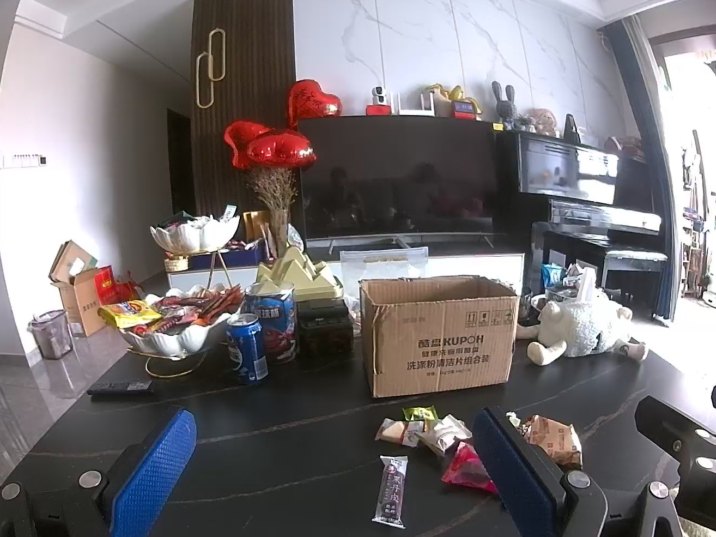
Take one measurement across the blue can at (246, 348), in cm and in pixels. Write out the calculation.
Real size ≈ 6.0 cm
Opposite edges: (228, 351), (263, 346)
Size in pixels = sqrt((263 - 228)^2 + (351 - 346)^2) = 35 px
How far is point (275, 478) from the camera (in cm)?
35.6
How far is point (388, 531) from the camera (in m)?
0.279
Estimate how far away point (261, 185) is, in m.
1.668
